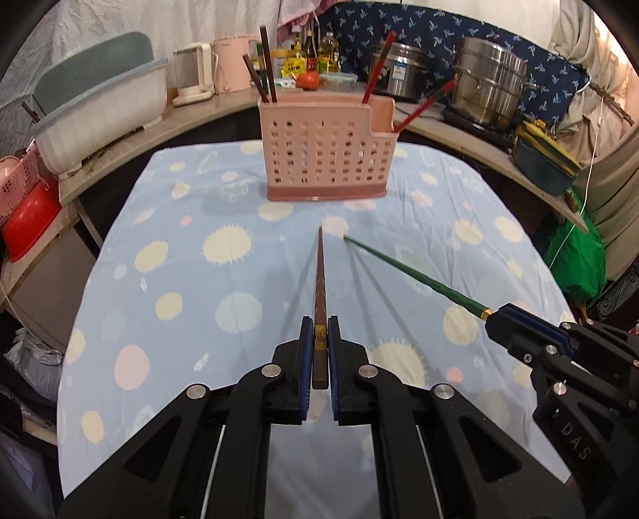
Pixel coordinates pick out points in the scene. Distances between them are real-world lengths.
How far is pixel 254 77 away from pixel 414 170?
1.075 feet

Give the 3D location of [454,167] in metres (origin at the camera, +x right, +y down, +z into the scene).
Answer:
(0.288, -0.199, 0.445)

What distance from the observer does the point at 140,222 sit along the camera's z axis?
300 millimetres

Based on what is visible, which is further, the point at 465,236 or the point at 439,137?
the point at 439,137

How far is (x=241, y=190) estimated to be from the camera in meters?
0.362

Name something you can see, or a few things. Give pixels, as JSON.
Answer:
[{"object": "bench", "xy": [114, 146]}]

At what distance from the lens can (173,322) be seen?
21.1 cm

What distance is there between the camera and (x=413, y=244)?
0.299 m

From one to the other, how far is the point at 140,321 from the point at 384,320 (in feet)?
0.840

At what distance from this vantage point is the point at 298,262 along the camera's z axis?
274 millimetres

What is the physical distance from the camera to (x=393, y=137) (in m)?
0.292

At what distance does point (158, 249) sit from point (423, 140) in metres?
0.712

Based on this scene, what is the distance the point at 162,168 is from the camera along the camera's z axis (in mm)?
391

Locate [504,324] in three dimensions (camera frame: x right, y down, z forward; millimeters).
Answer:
(105, 37, 107)

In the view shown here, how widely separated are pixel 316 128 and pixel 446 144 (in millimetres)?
485

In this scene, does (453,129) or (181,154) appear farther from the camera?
(453,129)

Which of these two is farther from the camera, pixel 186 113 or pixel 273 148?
pixel 186 113

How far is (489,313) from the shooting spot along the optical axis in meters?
0.119
